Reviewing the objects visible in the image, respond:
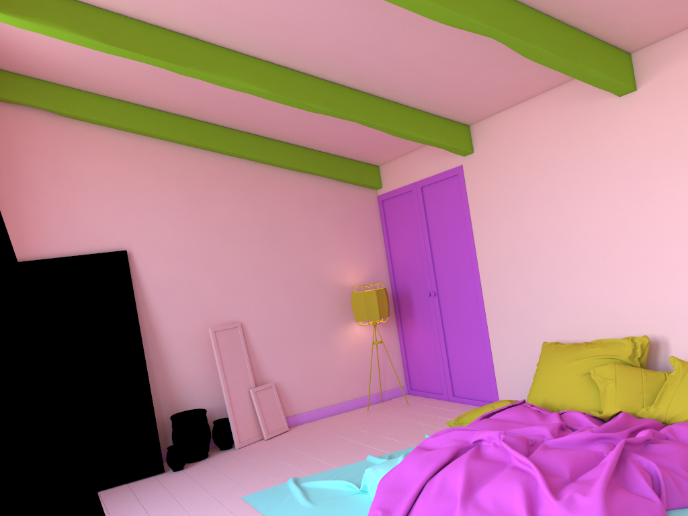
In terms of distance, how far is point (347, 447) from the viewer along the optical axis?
564 cm

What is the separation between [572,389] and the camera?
15.0 feet

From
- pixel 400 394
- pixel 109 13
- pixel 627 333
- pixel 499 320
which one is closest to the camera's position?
pixel 109 13

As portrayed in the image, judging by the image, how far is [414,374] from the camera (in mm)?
7472

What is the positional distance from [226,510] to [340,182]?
13.8 feet

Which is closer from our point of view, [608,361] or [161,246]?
[608,361]

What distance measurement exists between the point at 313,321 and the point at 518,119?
3231 mm

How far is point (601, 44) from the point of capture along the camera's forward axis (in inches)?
170

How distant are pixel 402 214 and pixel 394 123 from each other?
1.83 metres

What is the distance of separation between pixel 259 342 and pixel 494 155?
10.6 ft

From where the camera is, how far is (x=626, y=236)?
468 cm

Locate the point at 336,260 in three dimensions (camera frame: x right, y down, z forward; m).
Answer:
(-0.09, -0.06, 7.30)

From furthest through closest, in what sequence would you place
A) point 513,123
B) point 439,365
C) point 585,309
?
point 439,365 → point 513,123 → point 585,309

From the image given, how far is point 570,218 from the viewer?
5115mm

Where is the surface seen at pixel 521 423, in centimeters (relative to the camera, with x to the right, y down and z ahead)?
(125, 112, 420)

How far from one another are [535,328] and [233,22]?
3752mm

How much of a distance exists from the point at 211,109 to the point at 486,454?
4366 millimetres

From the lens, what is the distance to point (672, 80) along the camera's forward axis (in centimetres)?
422

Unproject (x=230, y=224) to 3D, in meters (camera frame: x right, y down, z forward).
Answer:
(-1.28, -0.45, 6.70)

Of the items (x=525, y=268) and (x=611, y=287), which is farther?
(x=525, y=268)

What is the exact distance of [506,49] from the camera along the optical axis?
14.9ft

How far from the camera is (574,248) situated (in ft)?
16.8

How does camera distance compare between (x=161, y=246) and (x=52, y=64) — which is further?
(x=161, y=246)
